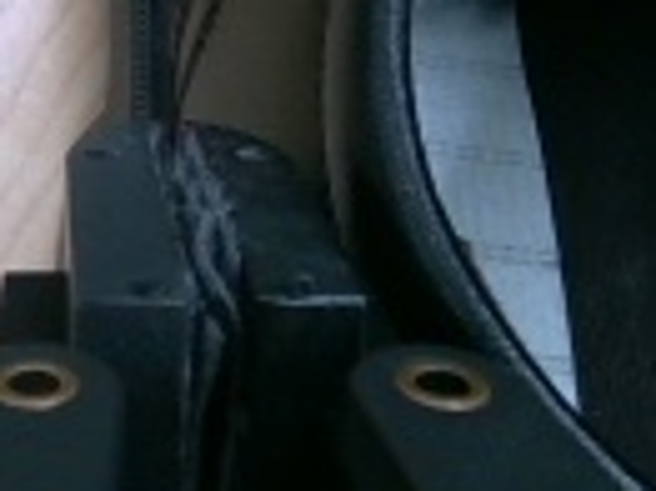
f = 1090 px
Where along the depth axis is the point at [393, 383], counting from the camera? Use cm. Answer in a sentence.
Relative to the camera, the point at [393, 383] sits at a depth of 8 cm.
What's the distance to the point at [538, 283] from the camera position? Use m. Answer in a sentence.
The point at [538, 283] sits 0.20 m from the camera.
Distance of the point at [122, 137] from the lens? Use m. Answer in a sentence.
The distance between the lens and the point at [122, 137] is 0.11 m.
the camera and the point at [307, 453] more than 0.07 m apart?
yes
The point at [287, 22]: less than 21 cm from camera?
yes
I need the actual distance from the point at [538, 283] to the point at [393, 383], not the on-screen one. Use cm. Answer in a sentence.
The estimated distance from the point at [393, 383] to the point at [538, 283] is 12 cm.
